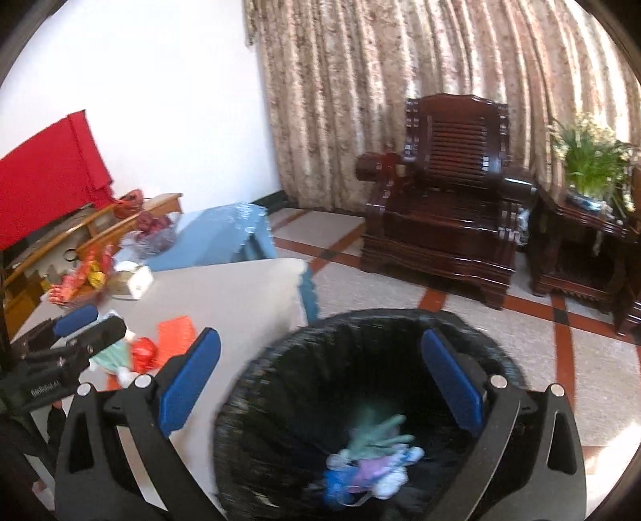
[request] I want to know how far the spot at pixel column 398, row 224 is from the camera. Answer in centimeters. Say it as you would aloud.
[reply] One hundred nine centimetres
[request] Compared to the spot at pixel column 383, row 331, how much farther from the lens is the spot at pixel column 373, row 112 in centimeters? Say it as you would aloud.
[reply] One hundred twenty-seven centimetres
[request] How much distance separates the camera from the black-lined bin at column 281, row 361 in centimeters? Say it as you would aloud.
[reply] Twenty-nine centimetres
[request] In this picture, how far from the camera is the spot at pixel column 212, row 127 in centimeters? Say it as you would aloud.
[reply] One hundred eighty-three centimetres
